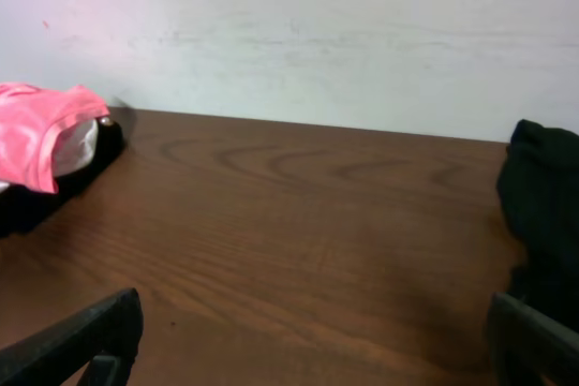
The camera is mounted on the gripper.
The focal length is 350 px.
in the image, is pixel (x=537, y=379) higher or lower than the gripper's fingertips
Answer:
Lower
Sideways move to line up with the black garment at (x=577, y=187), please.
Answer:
Right 11.5 inches
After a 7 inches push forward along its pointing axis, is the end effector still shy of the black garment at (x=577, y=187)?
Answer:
Yes
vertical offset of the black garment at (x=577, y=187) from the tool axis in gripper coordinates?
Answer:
Down 3.3 inches
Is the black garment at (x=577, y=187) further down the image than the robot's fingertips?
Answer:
No
